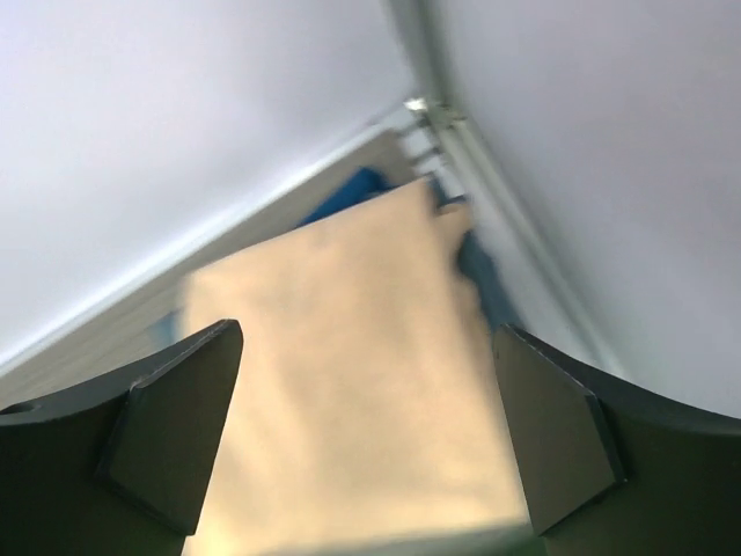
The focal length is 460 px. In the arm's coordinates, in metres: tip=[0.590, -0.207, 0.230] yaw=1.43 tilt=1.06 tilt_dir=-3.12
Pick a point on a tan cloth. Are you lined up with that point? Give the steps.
Tan cloth: pixel (366, 434)
Going straight down, the gripper lands at: (426, 342)
Offset right in the picture ≈ -0.038 m
Offset up in the picture ≈ -0.057 m
Picture right, in the arm's axes = (cos(yaw), sin(yaw)) = (cos(1.43), sin(1.43)) = (0.140, 0.990)
Picture up, in the arm's axes = (-sin(yaw), cos(yaw)) = (-0.990, 0.140)
Move = offset right * picture right + offset up * picture up = -0.038 * (0.140, 0.990) + (-0.057) * (-0.990, 0.140) = (0.051, -0.046) m
New position = tip + move = (0.590, -0.207) + (0.051, -0.046) = (0.641, -0.253) m
Length of the move = sqrt(0.051^2 + (-0.046)^2) = 0.069 m
Lined up (within 0.02 m)? 0.069 >= 0.02, so no
